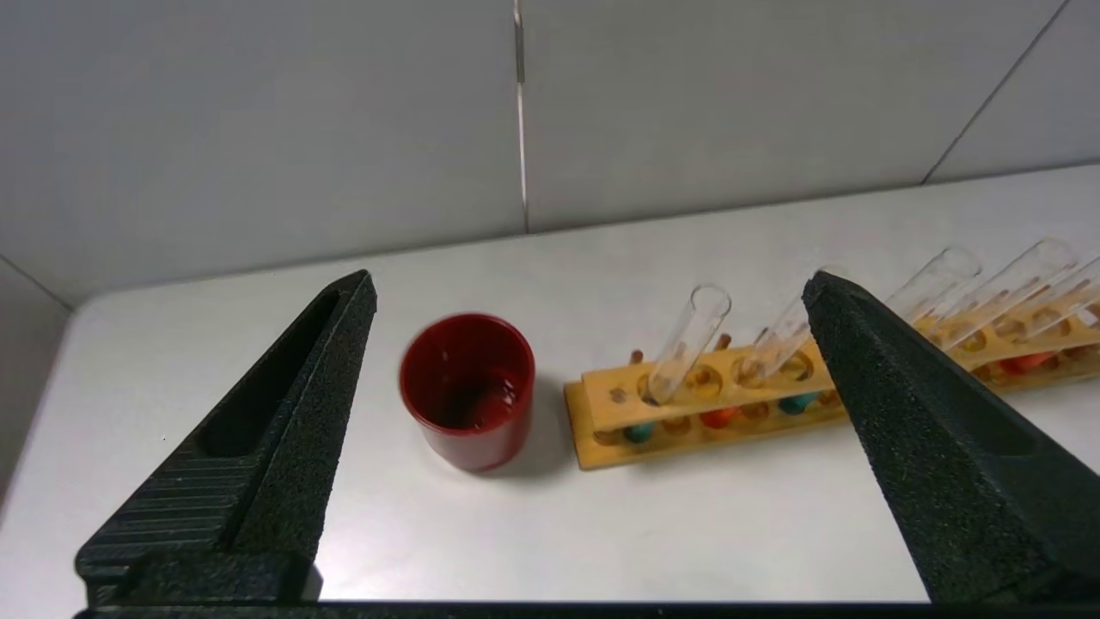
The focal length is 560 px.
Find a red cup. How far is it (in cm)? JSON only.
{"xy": [467, 364], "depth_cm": 39.3}
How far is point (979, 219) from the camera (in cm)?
51.9
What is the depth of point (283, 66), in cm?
34.9
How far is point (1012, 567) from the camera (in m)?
0.066
